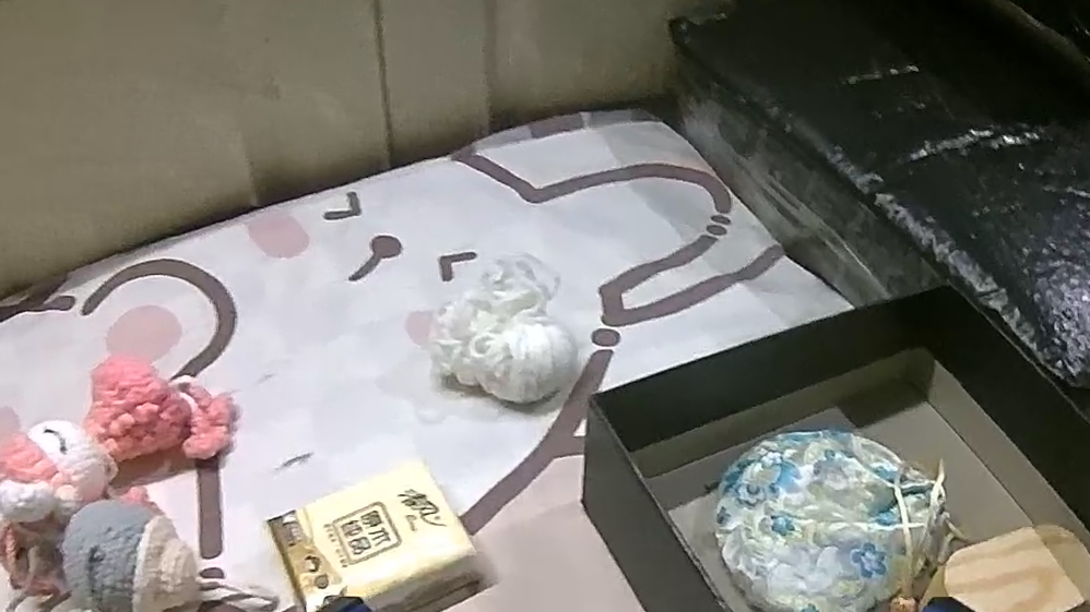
I need the width of the patterned cloth @ (820, 542). Report lengths in centimeters.
9.0 cm
what depth is the pink knitted toy @ (141, 414) at
Report lengths in centimeters.
31.6 cm
If I drew a straight line from the grey knitted toy @ (129, 562) to the pink knitted toy @ (141, 414), how long would it be, in centimeters?
7.9 cm
